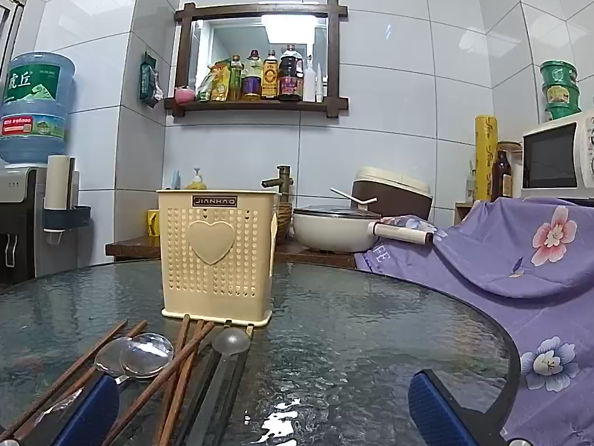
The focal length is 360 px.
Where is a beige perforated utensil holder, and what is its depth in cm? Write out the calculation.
Position in the image: (217, 237)
Edge pixels: (162, 256), (273, 259)
Apparent span = √((273 − 162)² + (259 − 256)²) = 111 px
Actual span ≈ 13.4 cm
Depth = focal length × actual span ÷ apparent span = 360 × 13.4 ÷ 111 = 43.5 cm
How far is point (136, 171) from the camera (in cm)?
128.3
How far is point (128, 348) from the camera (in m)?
0.28
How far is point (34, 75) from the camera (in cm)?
87.8
